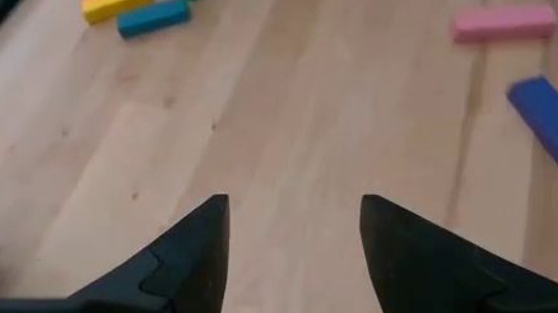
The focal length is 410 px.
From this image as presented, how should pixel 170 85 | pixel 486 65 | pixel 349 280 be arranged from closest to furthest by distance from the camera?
pixel 349 280
pixel 486 65
pixel 170 85

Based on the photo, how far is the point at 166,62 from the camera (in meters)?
0.39

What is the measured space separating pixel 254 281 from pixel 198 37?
240 millimetres

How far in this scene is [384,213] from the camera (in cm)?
9.2

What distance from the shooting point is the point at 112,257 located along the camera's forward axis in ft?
0.98

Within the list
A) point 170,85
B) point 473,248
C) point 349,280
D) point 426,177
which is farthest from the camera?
point 170,85

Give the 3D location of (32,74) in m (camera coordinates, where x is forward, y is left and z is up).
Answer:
(0.400, 0.251, 0.083)

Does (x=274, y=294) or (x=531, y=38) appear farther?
(x=531, y=38)

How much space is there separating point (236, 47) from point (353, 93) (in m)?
0.12

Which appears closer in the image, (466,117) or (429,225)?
(429,225)

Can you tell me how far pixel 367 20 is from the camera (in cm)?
38.1

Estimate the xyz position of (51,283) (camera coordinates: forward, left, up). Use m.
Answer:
(0.295, 0.168, -0.094)

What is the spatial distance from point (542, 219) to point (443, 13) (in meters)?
0.20

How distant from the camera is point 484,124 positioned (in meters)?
0.32

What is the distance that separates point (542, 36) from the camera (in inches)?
13.71

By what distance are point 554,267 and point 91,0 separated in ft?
1.52

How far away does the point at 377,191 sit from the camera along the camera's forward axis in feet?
0.99

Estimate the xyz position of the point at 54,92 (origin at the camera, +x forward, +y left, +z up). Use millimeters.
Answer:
(385, 219, 62)

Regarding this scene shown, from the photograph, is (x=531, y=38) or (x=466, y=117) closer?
(x=466, y=117)

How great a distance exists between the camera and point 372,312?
26.4cm

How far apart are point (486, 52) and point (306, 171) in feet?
0.60

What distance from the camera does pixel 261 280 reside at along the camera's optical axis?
28.1 centimetres

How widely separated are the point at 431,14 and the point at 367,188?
0.598 ft
